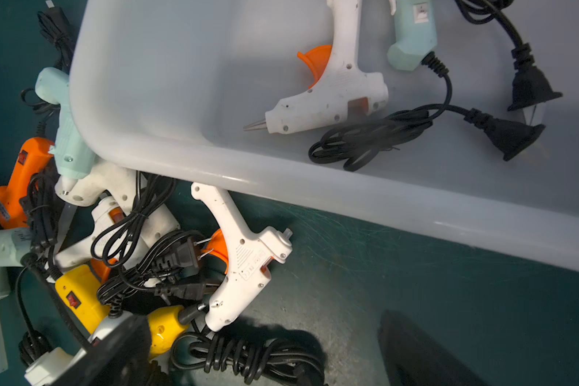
**Should the TCP slide left or right to align with the white gun at (331,94)?
A: left
B: right**
B

**Are the gripper and the storage box at (289,182) aligned to within 30 millimetres?
A: Yes
B: No**
B

**Give the along-axis distance from the fingertip plane to the storage box at (289,182).
A: 31 millimetres
B: 46 millimetres**
B

